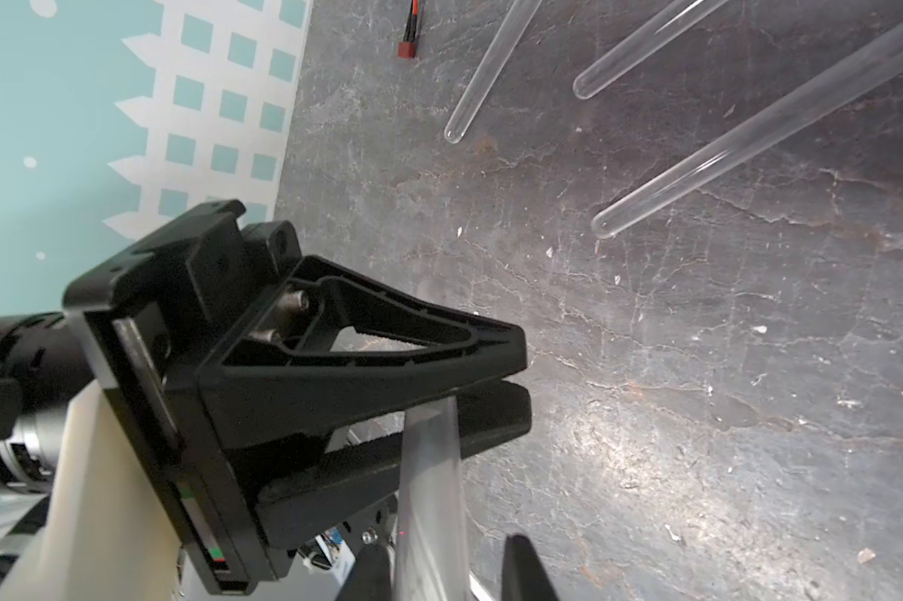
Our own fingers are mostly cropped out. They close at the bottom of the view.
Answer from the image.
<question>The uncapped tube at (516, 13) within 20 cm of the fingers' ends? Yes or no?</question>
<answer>no</answer>
